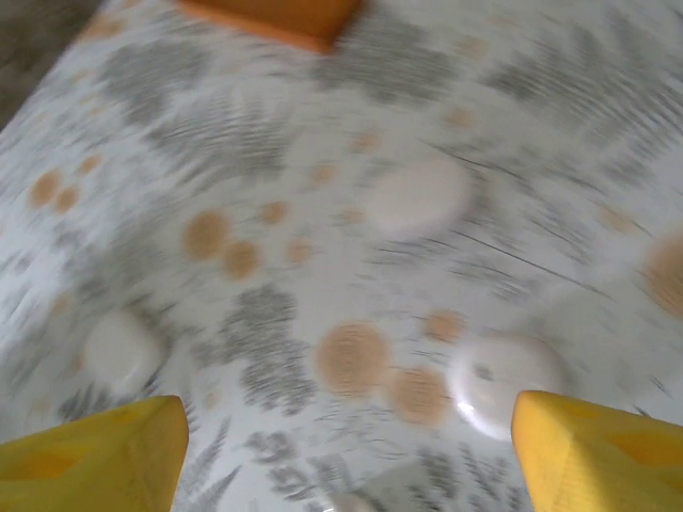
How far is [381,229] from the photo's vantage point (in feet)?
0.767

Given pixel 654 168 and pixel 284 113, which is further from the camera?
pixel 284 113

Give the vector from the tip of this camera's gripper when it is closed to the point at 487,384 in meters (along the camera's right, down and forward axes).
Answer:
(0.062, 0.022, 0.092)

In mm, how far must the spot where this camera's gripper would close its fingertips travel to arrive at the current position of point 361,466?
138

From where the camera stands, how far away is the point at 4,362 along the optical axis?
13.10 inches

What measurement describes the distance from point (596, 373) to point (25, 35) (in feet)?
2.271

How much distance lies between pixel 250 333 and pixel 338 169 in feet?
0.404

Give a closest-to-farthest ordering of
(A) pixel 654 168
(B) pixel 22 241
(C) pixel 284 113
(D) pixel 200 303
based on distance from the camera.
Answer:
1. (A) pixel 654 168
2. (D) pixel 200 303
3. (C) pixel 284 113
4. (B) pixel 22 241

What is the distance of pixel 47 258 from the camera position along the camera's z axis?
1.184 feet

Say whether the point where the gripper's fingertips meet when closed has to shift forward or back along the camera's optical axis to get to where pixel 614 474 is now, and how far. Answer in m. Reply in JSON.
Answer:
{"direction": "back", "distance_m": 0.033}

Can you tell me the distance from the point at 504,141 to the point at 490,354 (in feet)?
0.430

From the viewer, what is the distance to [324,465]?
0.714 ft

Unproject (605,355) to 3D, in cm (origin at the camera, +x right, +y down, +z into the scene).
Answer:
(12.1, 4.6, 19.1)

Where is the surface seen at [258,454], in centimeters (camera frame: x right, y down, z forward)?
(-4.8, 11.2, 23.2)

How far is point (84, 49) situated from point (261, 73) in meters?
0.275

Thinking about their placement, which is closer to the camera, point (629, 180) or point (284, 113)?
point (629, 180)

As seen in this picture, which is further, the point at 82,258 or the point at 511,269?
the point at 82,258

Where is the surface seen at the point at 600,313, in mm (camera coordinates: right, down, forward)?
(123, 28, 198)

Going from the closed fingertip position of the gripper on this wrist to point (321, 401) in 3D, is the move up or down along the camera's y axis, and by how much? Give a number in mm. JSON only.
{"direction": "down", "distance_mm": 45}

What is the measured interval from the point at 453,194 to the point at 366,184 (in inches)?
2.71

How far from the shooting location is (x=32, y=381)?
1.030 ft

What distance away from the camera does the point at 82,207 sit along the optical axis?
36.9 centimetres

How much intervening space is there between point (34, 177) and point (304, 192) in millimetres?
314

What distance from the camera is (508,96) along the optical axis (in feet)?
0.847

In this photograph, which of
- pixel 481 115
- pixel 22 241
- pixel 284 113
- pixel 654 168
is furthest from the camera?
pixel 22 241

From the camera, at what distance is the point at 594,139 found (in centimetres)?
22.9

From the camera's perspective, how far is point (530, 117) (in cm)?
24.8
